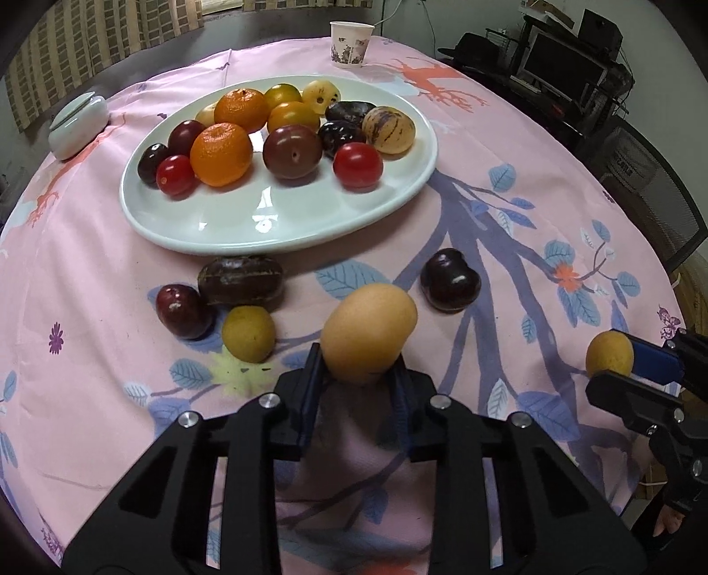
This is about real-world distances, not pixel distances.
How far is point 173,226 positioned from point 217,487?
0.156 meters

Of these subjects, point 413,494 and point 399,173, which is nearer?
point 413,494

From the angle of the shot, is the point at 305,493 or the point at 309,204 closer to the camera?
the point at 305,493

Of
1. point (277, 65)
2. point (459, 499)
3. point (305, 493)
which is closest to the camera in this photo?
point (459, 499)

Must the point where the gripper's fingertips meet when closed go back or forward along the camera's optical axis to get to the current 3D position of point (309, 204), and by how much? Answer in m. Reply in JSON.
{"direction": "forward", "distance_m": 0.041}

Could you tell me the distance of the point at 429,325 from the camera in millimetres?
141

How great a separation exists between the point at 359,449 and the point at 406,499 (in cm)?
3.5

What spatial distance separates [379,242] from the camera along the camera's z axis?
0.167 meters

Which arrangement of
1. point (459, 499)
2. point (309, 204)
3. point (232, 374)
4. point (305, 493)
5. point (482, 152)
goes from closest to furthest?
point (459, 499)
point (305, 493)
point (232, 374)
point (309, 204)
point (482, 152)

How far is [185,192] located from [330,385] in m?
0.171

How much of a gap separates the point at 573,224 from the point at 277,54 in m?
0.578

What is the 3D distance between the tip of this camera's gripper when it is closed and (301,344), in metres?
0.026

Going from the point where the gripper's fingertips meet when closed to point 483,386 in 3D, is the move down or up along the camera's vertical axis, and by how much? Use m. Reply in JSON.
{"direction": "down", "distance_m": 0.021}

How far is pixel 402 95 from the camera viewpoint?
0.285 meters

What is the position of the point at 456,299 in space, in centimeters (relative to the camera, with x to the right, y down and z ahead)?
(5.3, 0.9, 13.2)

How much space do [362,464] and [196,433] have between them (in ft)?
0.247

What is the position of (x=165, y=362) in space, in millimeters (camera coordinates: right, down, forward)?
(-102, 44, 117)

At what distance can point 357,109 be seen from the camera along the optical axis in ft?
0.669

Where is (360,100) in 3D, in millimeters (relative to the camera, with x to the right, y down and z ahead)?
(7, -187, 238)

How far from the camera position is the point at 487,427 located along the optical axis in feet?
0.226

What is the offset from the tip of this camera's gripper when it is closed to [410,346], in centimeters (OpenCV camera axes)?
(2.9, -0.1, 0.4)

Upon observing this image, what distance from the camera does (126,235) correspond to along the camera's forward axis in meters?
0.157

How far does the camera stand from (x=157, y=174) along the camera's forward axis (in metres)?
0.148

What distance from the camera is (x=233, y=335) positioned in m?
0.110

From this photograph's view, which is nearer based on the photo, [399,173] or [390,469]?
[390,469]

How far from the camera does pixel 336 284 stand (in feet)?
0.493

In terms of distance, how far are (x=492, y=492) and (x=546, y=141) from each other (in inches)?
15.64
